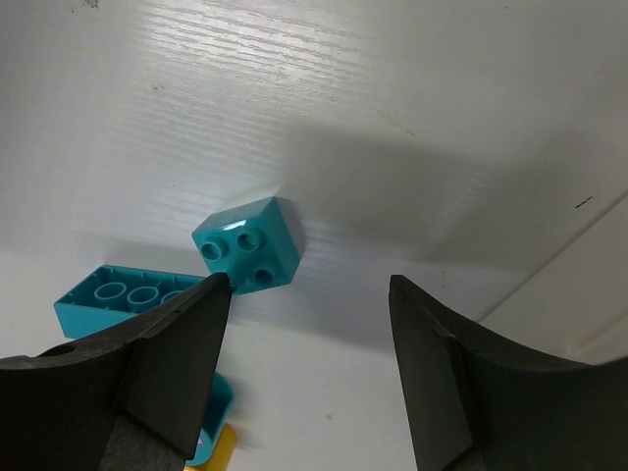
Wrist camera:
### Seen from the reverse side of a transparent slide of this photo, which side of the small cyan brick near [247, 246] is the longer cyan brick near [129, 297] on: left or right?
right

### Sorting the longer cyan brick near [129, 297] and the small cyan brick near [247, 246] by pixel x in ascending order, which comes first, the small cyan brick near [247, 246] or the longer cyan brick near [129, 297]?
the longer cyan brick

